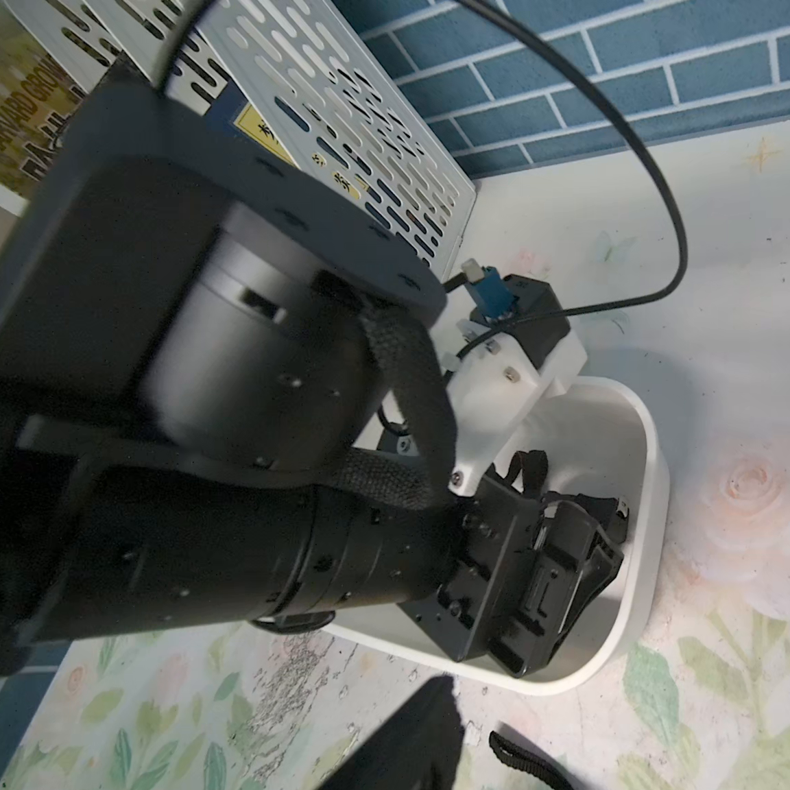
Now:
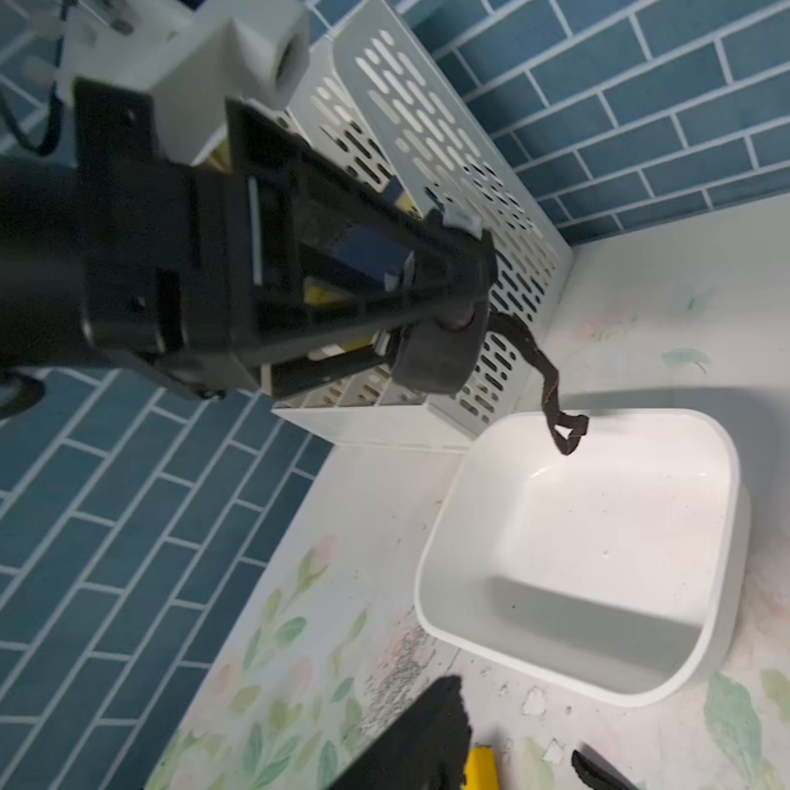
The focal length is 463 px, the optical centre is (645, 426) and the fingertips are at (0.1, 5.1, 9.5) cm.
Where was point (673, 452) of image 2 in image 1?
[588, 420]
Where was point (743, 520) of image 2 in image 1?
[661, 491]
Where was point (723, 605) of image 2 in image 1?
[642, 578]
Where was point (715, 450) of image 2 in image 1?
[632, 420]
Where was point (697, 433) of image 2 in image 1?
[613, 402]
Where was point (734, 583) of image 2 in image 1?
[653, 556]
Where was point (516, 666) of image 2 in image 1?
[425, 652]
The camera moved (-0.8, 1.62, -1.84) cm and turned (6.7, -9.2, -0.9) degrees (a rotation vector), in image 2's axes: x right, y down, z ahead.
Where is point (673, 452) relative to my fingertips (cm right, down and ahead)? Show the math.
In image 1: (588, 420)
Lens distortion: small, but non-square pixels can throw off triangulation
Depth ≈ 34.8 cm
Right of the camera ≈ 2.1 cm
Down from the camera ≈ 1.8 cm
From the fingertips = (right, down, depth) − fingertips = (2.1, 1.8, 34.8) − (0.1, 5.1, 9.5) = (2.0, -3.3, 25.3) cm
If I closed now, would that point be between the fingertips? no
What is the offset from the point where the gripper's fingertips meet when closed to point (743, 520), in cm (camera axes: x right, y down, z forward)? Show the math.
In image 1: (661, 491)
Lens distortion: small, but non-square pixels can throw off triangulation
Depth ≈ 29.2 cm
Right of the camera ≈ 6.2 cm
Down from the camera ≈ 5.5 cm
From the fingertips = (right, down, depth) − fingertips = (6.2, 5.5, 29.2) − (0.1, 5.1, 9.5) = (6.1, 0.4, 19.7) cm
If I closed now, would that point be between the fingertips? no
